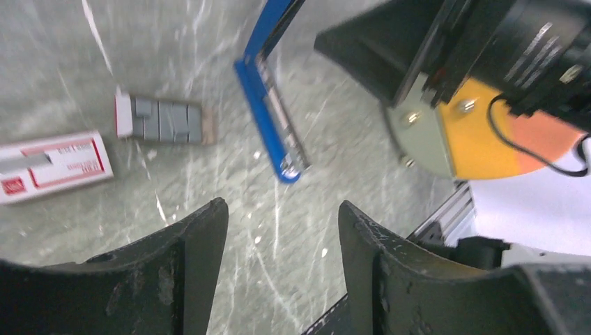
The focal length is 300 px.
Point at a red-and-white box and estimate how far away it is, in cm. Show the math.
Location: (79, 167)
Edge pixels: (48, 139), (57, 190)
Span in pixels = √((57 - 48)² + (190 - 139)²) = 52 px
Real span ≈ 3.7 cm
Distance from the camera = focal length · real span / span in pixels = 300 · 3.7 / 52 = 21.3 cm
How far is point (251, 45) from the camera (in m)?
0.307
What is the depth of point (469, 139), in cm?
42.1
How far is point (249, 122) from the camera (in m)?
0.342
